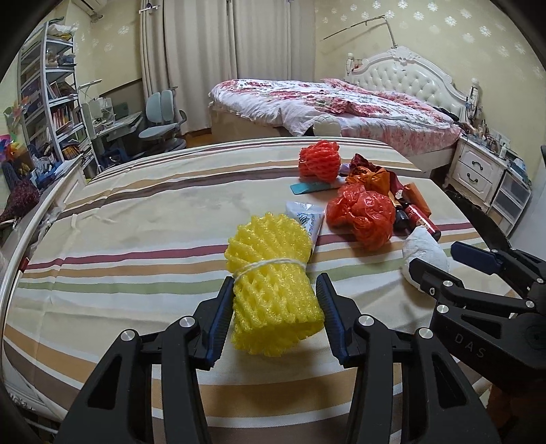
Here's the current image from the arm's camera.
- Does the gap between the lens and the striped table at (137, 225) exceed 330 mm?
- no
- For this image, determine the depth of the spot at pixel (343, 80).
- Approximately 2433 mm.
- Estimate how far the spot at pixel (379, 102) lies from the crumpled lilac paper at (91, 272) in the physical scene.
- The camera can't see the crumpled lilac paper from here.
- How far back from the lens is the spot at pixel (258, 105)?
- The depth is 895 mm.
